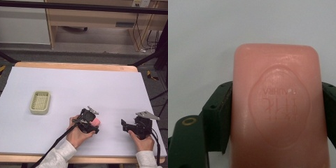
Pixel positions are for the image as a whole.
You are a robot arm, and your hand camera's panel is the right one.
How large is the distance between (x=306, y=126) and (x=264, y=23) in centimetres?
8.9

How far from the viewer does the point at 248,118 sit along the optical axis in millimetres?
78

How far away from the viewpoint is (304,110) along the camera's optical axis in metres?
0.078

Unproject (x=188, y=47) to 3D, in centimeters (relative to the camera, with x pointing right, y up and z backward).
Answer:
(-4.9, 2.9, -12.0)

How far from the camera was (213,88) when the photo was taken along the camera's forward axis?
0.365 feet

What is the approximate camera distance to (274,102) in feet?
0.259

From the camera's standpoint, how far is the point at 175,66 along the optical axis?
11.6cm

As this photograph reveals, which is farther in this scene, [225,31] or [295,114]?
[225,31]

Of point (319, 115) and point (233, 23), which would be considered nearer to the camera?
point (319, 115)

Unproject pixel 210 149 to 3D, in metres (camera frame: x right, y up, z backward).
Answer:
(-0.020, -0.031, -0.073)

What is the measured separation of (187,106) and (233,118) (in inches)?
1.75

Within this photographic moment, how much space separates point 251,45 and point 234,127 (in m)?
0.046

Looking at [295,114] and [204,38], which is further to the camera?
[204,38]

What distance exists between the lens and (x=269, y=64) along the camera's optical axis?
84 millimetres

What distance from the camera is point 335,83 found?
113 mm

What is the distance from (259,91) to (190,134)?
38mm

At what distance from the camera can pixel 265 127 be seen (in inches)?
3.02

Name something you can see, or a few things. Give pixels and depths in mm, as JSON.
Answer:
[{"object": "pink soap bar", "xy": [279, 105], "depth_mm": 79}]
